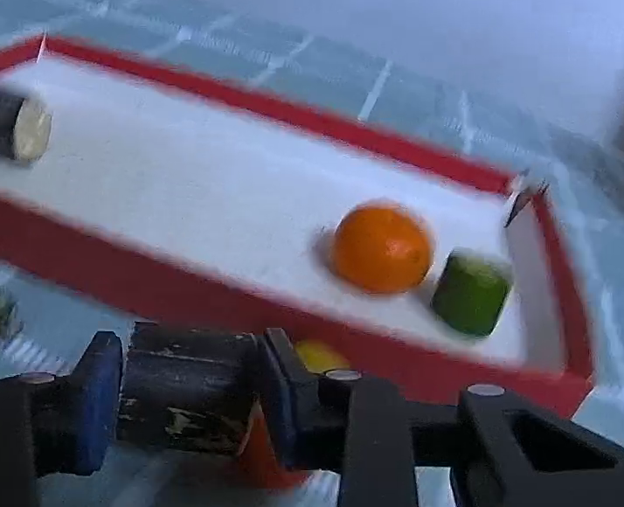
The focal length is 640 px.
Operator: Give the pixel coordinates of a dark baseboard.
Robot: No dark baseboard in view, so I can't say.
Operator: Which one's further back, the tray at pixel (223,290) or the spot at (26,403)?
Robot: the tray at pixel (223,290)
